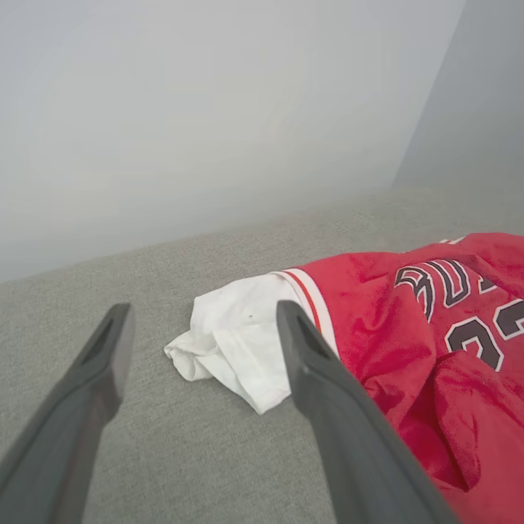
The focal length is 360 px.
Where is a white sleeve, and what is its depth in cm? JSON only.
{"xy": [227, 350], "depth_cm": 25.2}
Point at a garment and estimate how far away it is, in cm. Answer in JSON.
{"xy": [453, 321], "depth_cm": 27.4}
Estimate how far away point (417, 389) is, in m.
0.217
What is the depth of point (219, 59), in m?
0.444
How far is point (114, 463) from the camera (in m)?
0.233
